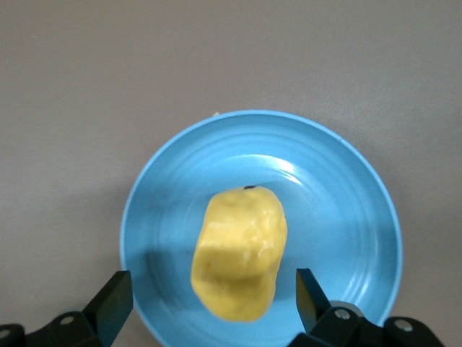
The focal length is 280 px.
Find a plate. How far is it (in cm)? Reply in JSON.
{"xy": [343, 235], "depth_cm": 20.2}
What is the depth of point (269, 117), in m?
0.193
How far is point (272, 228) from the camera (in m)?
0.169
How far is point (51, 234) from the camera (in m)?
0.241
